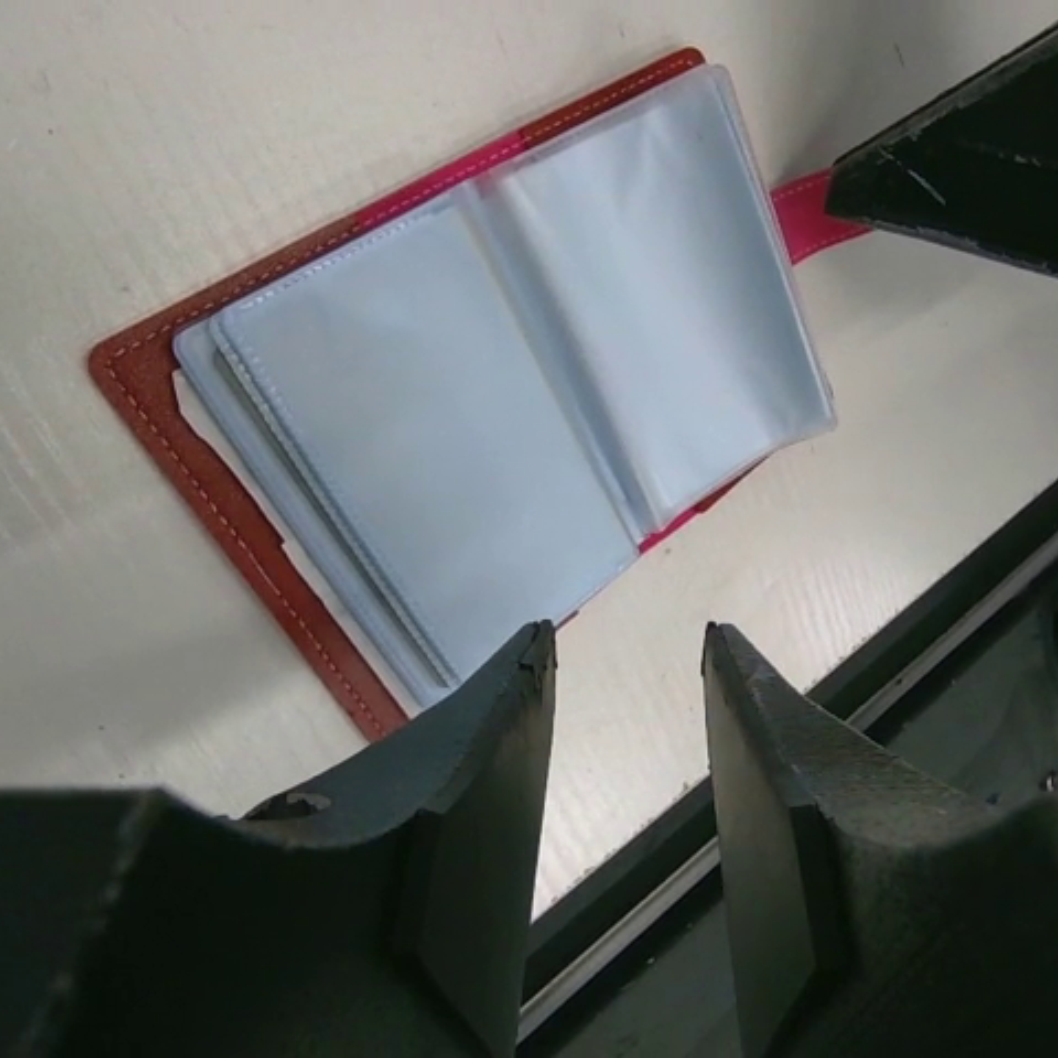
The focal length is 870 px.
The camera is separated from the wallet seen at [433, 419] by 7.2 inches.
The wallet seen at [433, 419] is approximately 3.8 inches in width.
